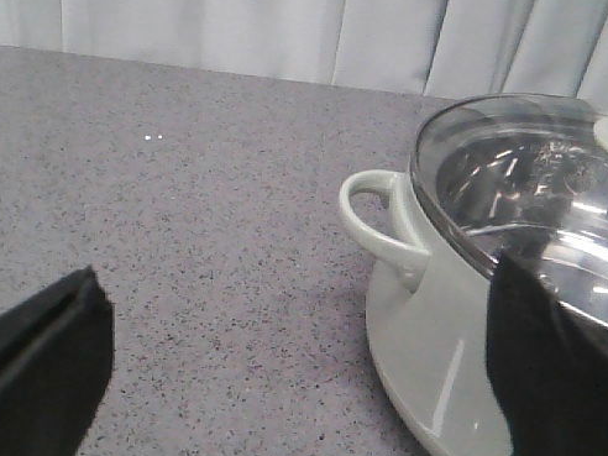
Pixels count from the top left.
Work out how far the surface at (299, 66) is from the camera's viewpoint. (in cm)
It's about 72.8 cm away.
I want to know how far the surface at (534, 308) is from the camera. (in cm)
9.4 cm, roughly.
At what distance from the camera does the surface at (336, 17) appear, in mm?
Roughly 692 mm from the viewpoint.
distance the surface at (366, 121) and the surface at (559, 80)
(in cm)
I'd say 25.7 cm.
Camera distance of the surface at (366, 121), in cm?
Close to 66.7 cm.
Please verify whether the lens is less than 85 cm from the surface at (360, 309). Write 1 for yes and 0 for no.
1
